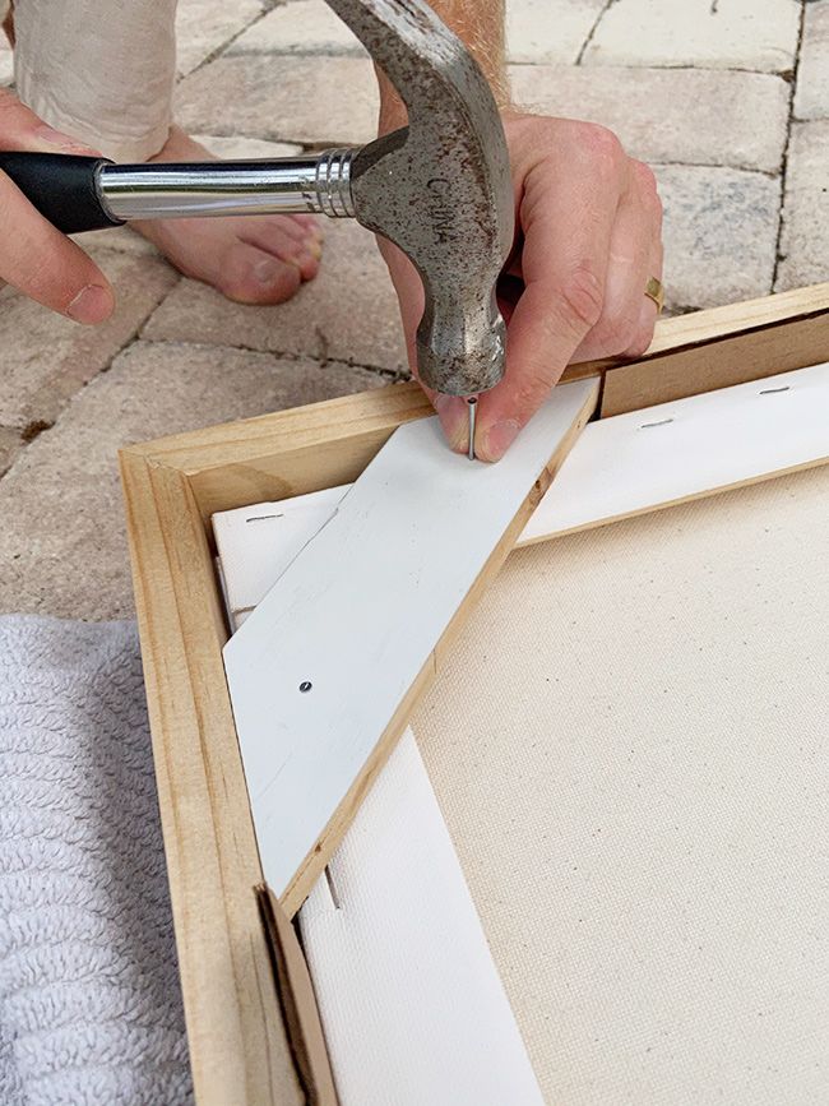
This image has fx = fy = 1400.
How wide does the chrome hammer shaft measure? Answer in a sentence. The chrome hammer shaft measures 0.9 inches across.
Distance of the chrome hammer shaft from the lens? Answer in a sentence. From the viewpoint of this photo, the chrome hammer shaft is 24.2 inches away.
